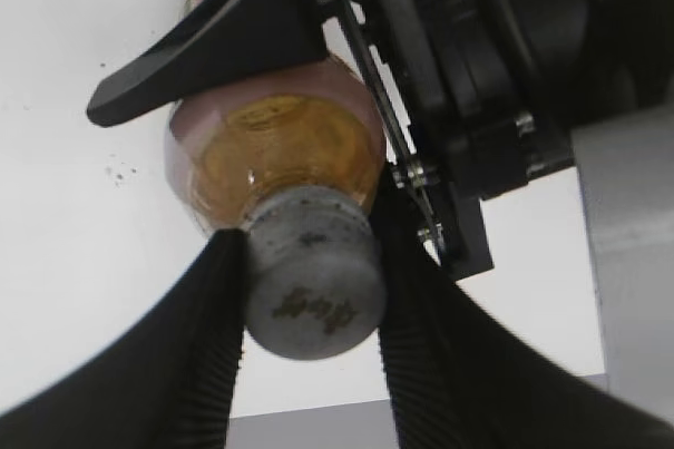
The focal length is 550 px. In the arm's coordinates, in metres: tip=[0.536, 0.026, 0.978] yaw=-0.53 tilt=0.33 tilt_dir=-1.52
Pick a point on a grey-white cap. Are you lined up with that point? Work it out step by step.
Grey-white cap: at (315, 288)
Spot straight below the gripper: (315, 275)
Offset right in the picture ≈ -0.003 m
Offset up in the picture ≈ 0.015 m, ignoring height (the point only appears below the landing spot because of the viewpoint)
Picture right, in the arm's axes = (cos(yaw), sin(yaw)) = (cos(-0.53), sin(-0.53)) = (0.863, -0.506)
Picture up, in the arm's axes = (-sin(yaw), cos(yaw)) = (0.506, 0.863)
Move = offset right × picture right + offset up × picture up = -0.003 × (0.863, -0.506) + 0.015 × (0.506, 0.863) = (0.005, 0.014) m
Target = tip + move = (0.536, 0.026) + (0.005, 0.014) = (0.541, 0.040) m
Distance to move = √(0.005² + 0.014²) = 0.015 m
Lined up (within 0.02 m)? 0.015 < 0.02, so yes
